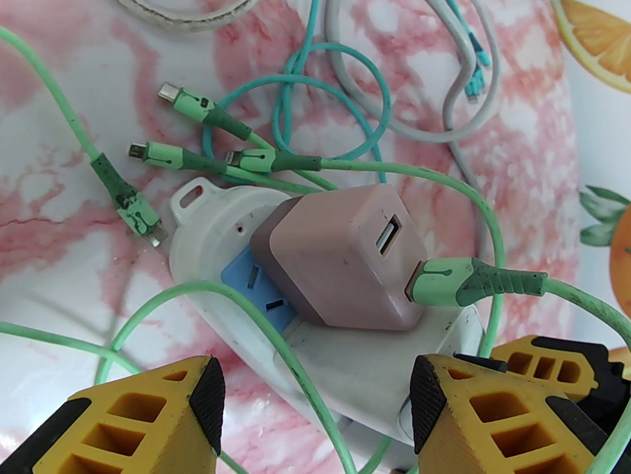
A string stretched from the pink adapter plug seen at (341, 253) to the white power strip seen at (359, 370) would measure 4.0 centimeters.
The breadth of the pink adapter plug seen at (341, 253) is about 5.4 centimeters.
